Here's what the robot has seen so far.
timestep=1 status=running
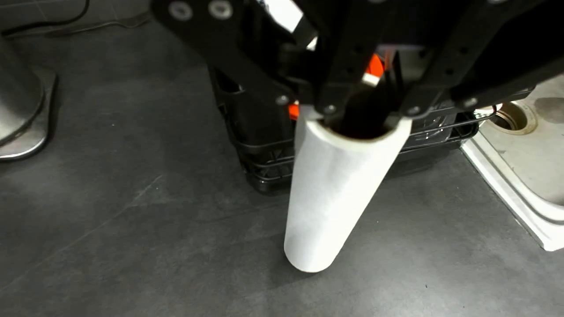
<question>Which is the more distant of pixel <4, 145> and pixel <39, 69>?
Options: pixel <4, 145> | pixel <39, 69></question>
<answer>pixel <39, 69></answer>
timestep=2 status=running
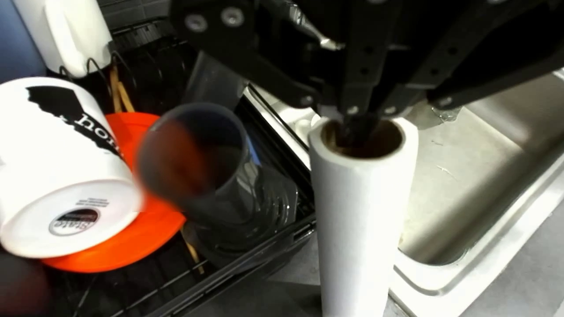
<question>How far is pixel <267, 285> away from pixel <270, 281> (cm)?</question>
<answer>0.5 cm</answer>
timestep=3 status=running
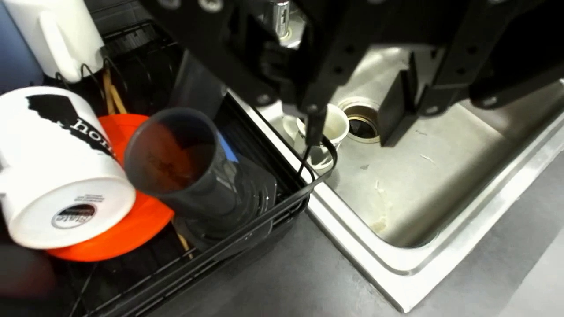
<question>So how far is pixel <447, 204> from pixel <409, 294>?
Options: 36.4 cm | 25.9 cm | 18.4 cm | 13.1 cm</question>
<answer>18.4 cm</answer>
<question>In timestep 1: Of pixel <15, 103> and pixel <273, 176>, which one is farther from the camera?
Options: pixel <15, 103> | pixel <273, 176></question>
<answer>pixel <15, 103></answer>
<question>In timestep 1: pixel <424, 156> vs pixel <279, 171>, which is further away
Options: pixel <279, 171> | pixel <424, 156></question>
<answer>pixel <424, 156></answer>
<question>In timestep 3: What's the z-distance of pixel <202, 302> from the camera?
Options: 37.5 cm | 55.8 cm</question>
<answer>37.5 cm</answer>
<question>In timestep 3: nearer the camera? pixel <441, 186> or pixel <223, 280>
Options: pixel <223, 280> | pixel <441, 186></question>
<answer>pixel <223, 280></answer>
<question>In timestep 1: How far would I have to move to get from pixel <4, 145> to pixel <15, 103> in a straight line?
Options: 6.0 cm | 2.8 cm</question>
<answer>6.0 cm</answer>
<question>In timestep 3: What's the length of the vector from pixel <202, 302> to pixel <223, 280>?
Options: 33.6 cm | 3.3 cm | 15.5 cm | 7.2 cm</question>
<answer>3.3 cm</answer>
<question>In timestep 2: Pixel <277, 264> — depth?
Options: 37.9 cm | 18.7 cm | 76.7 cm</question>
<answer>37.9 cm</answer>
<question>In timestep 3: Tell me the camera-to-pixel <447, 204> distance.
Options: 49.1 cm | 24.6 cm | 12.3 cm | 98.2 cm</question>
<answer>49.1 cm</answer>
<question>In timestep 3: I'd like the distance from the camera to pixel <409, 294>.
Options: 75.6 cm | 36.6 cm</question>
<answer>36.6 cm</answer>
